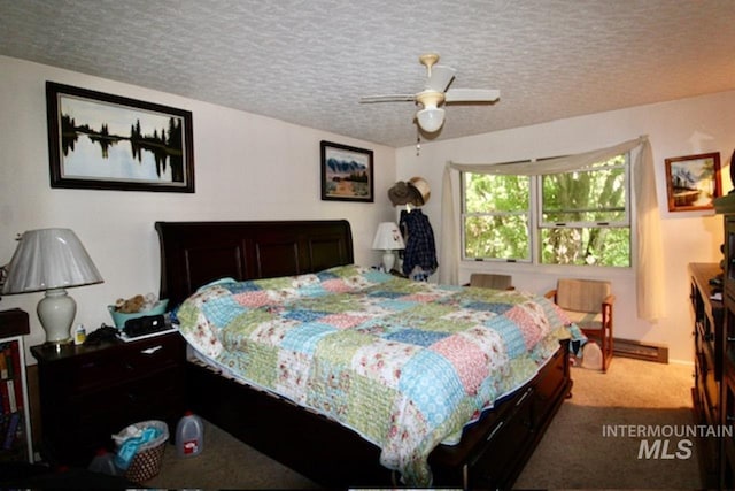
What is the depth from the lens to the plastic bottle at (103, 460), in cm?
207.8
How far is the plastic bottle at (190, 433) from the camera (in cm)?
240.8
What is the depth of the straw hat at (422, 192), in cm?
493.4
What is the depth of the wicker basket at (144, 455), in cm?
214.1
